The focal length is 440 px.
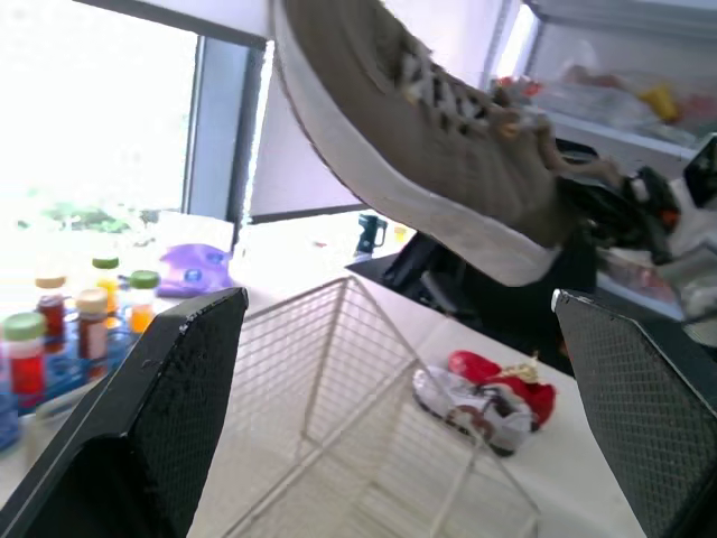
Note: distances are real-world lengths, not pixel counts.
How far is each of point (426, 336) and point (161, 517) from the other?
2.371ft

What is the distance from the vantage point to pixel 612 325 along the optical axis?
0.256ft

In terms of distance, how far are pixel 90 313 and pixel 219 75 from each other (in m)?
0.754

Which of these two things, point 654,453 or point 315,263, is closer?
point 654,453

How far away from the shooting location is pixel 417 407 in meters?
0.587

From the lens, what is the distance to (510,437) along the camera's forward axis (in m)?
0.533

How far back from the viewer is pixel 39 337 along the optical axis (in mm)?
406

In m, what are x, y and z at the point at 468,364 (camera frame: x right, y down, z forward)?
(0.157, 0.144, 0.648)

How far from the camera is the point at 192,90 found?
3.321ft

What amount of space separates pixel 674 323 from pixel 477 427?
1.702 ft

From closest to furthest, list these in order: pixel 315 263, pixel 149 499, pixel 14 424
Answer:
pixel 149 499
pixel 14 424
pixel 315 263

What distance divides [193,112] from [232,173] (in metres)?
0.160

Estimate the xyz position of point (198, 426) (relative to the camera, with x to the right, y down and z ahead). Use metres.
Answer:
(-0.028, 0.027, 0.074)

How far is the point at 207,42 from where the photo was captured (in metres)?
0.962

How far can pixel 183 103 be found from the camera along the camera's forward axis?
1.011 meters

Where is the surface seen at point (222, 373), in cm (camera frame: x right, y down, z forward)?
(-2.7, 2.1, 8.5)

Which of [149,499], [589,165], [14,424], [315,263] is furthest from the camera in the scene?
[315,263]

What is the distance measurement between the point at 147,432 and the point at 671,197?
0.384m

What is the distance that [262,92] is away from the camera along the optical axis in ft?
3.337

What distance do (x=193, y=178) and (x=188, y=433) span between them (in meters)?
1.090

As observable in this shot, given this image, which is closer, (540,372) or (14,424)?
(14,424)

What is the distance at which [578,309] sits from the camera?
0.092m

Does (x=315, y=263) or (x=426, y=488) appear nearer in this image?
(x=426, y=488)
